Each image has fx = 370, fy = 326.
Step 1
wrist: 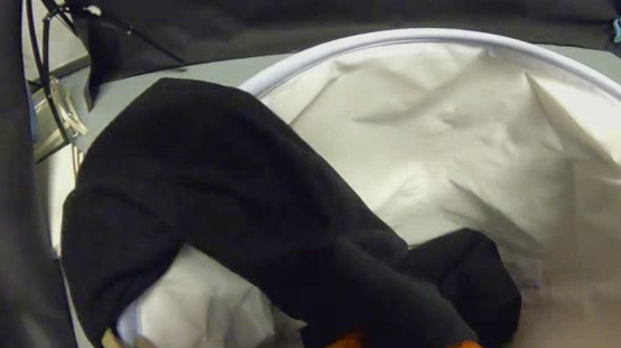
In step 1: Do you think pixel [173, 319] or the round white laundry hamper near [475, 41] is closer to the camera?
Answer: Pixel [173, 319] sits closer.
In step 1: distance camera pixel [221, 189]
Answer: Somewhere near 15.3 cm.
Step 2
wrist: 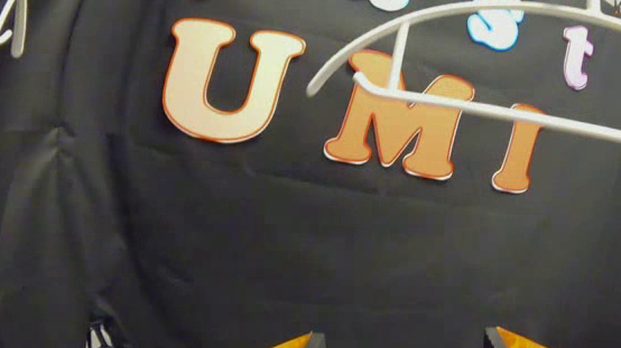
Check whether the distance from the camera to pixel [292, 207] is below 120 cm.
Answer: Yes.
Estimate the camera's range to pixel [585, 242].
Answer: That's 82.7 cm.
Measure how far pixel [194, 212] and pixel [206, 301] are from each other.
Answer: Straight line: 28.8 cm.
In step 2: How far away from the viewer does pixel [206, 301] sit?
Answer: Around 90.5 cm.
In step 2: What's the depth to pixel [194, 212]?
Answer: Approximately 85.2 cm.
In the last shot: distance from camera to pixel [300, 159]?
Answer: 84.6 cm.
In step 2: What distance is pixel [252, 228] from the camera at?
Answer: Maybe 86.6 cm.
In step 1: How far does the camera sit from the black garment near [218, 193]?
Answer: That's 15.4 cm.
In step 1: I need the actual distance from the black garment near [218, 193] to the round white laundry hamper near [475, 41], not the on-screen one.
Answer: Around 20.4 cm, point to point.
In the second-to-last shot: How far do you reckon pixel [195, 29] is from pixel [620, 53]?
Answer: 132.1 cm or so.
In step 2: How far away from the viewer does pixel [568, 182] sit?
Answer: The camera is 82.1 cm from pixel [568, 182].
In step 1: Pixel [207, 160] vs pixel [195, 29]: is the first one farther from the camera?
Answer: No.
